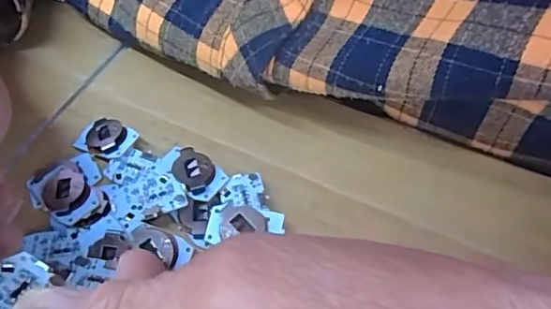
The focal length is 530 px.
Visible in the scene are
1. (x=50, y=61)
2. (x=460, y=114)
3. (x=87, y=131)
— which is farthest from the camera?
(x=50, y=61)

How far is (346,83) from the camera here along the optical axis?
20.0 cm

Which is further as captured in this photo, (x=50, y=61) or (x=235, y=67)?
(x=50, y=61)

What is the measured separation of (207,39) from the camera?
8.84 inches

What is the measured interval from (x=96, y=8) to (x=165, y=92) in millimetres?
59

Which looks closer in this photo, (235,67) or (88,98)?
(235,67)

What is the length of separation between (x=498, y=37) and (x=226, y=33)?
10.7 cm

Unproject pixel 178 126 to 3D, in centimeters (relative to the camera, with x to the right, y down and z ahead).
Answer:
(-4.5, -1.3, 24.4)

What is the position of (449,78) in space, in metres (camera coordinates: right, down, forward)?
(0.058, -0.025, 0.175)

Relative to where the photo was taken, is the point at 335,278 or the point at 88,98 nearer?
the point at 335,278

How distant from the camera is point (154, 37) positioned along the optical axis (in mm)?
245

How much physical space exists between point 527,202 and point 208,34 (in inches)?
5.94

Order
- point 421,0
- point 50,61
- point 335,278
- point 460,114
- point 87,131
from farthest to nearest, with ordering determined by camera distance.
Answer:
point 50,61 → point 87,131 → point 460,114 → point 421,0 → point 335,278

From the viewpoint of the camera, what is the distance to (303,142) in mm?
234

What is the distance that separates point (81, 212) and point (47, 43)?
0.382ft

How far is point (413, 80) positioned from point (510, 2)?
38mm

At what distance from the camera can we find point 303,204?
0.708ft

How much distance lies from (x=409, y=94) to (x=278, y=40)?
0.058 meters

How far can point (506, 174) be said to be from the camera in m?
0.226

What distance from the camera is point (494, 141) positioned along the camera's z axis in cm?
21.6

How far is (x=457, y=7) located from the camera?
0.586 feet

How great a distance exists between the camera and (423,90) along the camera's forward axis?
18.3 cm

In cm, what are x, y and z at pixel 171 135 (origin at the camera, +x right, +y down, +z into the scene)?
(-4.7, -0.9, 24.1)
